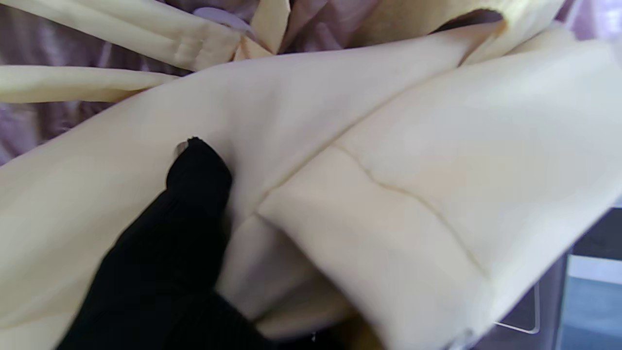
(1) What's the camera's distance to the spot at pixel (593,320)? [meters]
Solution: 0.310 meters.
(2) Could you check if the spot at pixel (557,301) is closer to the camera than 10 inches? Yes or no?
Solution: no
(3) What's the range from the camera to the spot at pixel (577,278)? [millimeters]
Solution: Its depth is about 327 millimeters.
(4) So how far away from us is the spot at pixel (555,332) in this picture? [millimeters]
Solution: It's about 330 millimeters away.
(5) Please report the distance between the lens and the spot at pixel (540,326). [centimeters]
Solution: Roughly 33.9 centimeters from the viewpoint.
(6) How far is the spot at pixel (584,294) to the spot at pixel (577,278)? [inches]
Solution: It comes to 0.8 inches.
